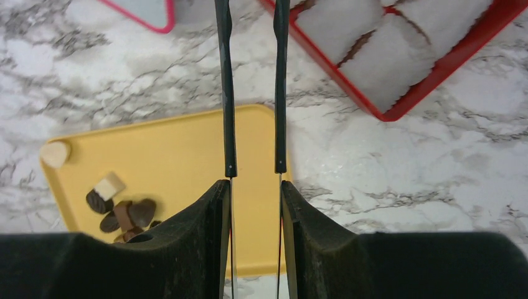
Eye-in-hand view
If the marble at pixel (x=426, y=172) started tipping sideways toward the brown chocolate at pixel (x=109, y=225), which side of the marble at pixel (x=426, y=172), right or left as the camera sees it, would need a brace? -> Left
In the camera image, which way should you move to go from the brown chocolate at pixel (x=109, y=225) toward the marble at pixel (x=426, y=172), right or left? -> Right
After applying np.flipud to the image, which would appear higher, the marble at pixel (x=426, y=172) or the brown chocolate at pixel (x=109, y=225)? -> The brown chocolate
